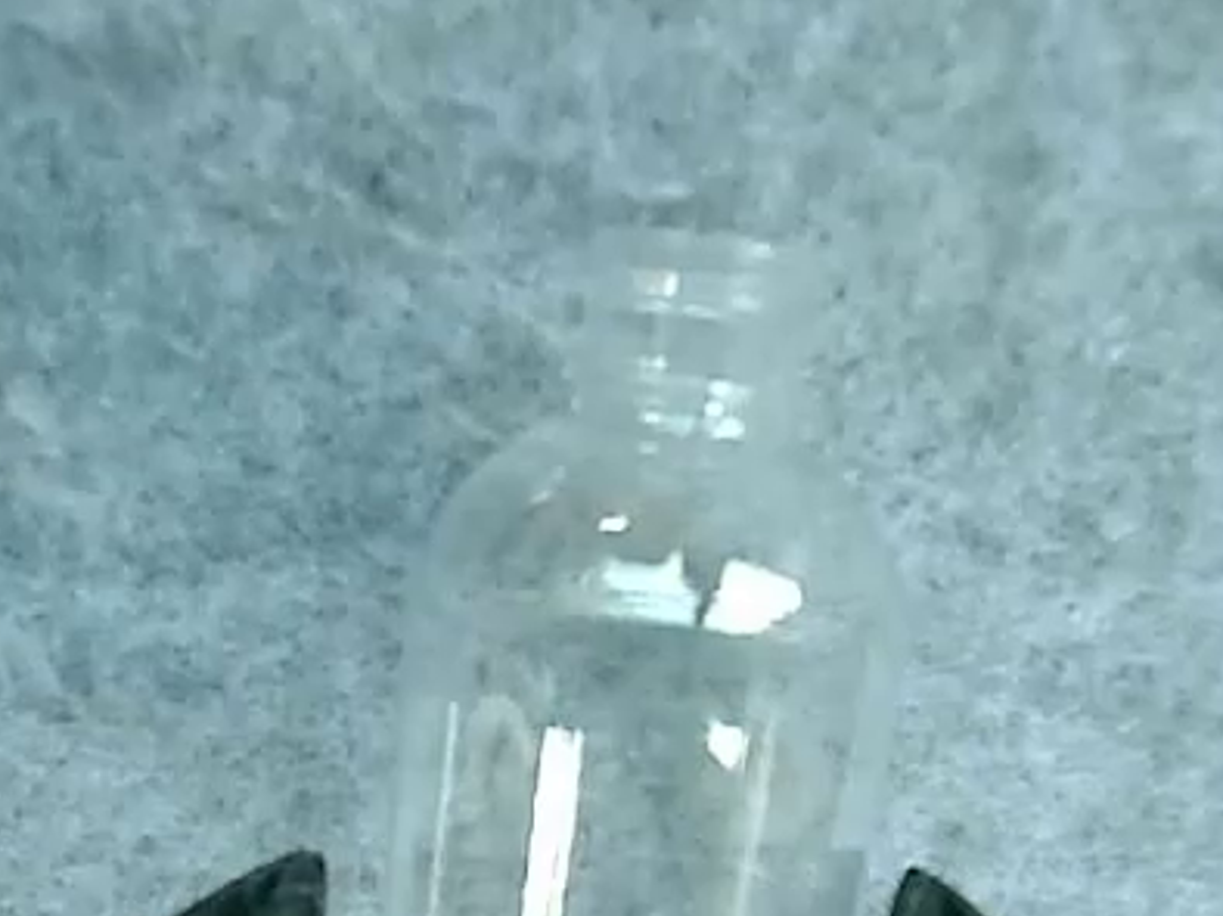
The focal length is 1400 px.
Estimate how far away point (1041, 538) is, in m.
0.14
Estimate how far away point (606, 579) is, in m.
0.14
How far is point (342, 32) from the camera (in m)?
0.12
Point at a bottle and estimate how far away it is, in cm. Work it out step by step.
Location: (647, 709)
Edge pixels: (399, 797), (862, 842)
Span in the image = sqrt((862 - 399)**2 + (842 - 797)**2) = 465 px
Physical span ~ 4.8 cm
Depth = focal length * physical span / span in the image = 1400 * 4.8 / 465 = 14.5 cm
